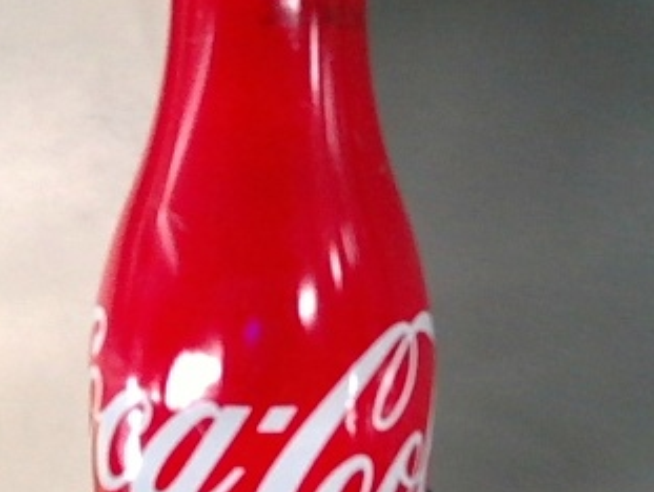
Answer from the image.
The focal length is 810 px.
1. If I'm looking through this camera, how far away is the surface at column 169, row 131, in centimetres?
About 9.9 cm from the camera.
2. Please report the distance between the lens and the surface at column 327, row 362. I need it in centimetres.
9.2 cm from the camera.
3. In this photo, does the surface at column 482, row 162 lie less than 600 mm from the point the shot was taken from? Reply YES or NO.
YES
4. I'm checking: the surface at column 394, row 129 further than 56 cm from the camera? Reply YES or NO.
NO
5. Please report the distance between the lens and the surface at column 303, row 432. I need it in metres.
0.091 m or so.
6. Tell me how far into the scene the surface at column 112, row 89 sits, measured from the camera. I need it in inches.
It's 10.4 in away.
